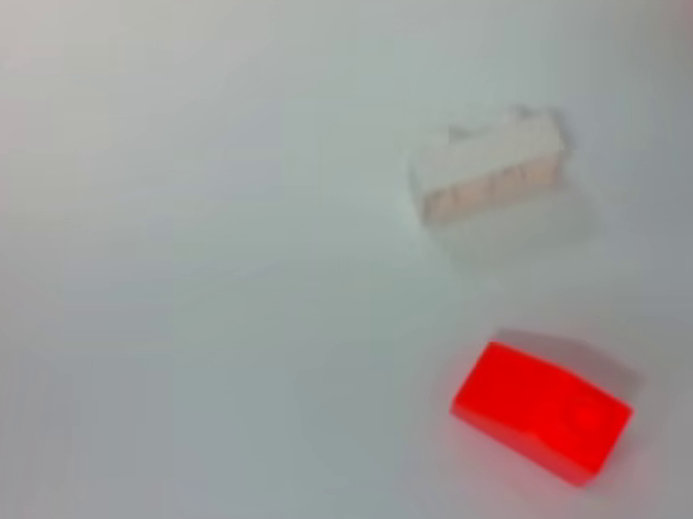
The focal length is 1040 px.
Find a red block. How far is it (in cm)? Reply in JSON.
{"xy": [528, 402], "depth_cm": 20.3}
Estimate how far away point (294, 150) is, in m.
0.232
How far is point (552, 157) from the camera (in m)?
0.220
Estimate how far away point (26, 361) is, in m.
0.219
